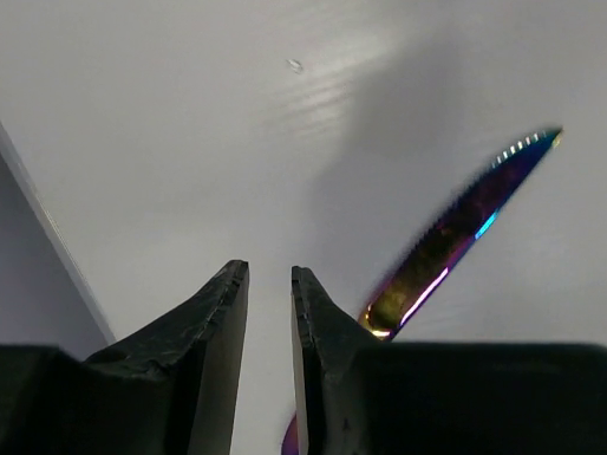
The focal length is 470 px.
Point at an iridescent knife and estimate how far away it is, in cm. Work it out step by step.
Location: (410, 284)
Edges: (443, 211), (476, 240)
Size in the image = sqrt((476 - 443)^2 + (240 - 211)^2) = 44 px
Physical size ≈ 1.9 cm
Depth = focal length * physical size / size in the image = 470 * 1.9 / 44 = 20.3 cm
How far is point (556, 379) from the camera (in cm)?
3.3
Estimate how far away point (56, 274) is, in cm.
27.3
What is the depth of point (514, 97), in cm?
17.4
